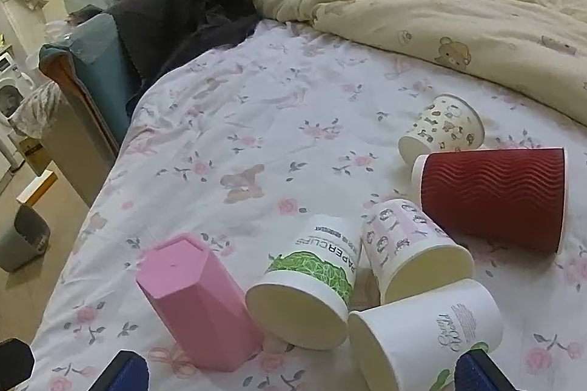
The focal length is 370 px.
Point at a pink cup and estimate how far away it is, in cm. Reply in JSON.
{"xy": [198, 311], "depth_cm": 22.4}
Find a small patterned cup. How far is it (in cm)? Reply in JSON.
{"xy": [444, 128], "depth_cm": 32.3}
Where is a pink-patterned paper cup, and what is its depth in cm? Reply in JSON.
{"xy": [407, 250], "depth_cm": 22.5}
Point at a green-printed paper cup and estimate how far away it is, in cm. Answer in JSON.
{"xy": [310, 283], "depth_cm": 23.0}
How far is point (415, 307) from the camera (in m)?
0.204
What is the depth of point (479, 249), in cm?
28.6
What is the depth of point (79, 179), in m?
0.941
